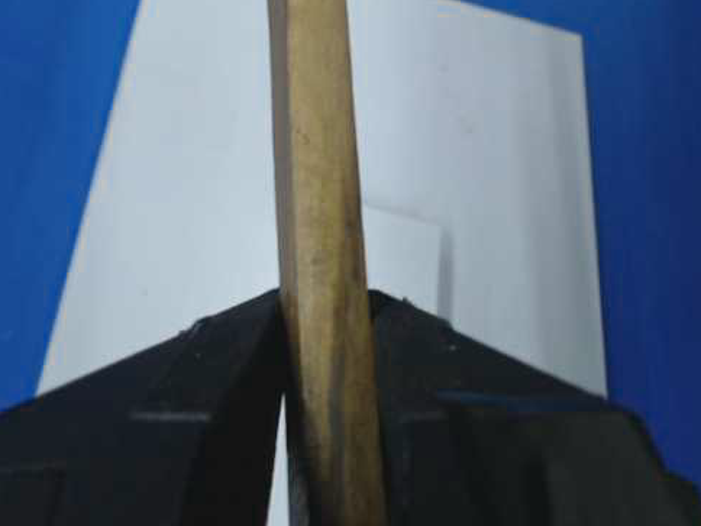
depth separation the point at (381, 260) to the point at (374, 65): 2.7 inches.
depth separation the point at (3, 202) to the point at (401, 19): 4.2 inches.
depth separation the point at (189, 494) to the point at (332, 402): 2.0 inches.
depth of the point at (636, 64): 19.5 inches.
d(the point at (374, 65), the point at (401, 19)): 1.4 inches.
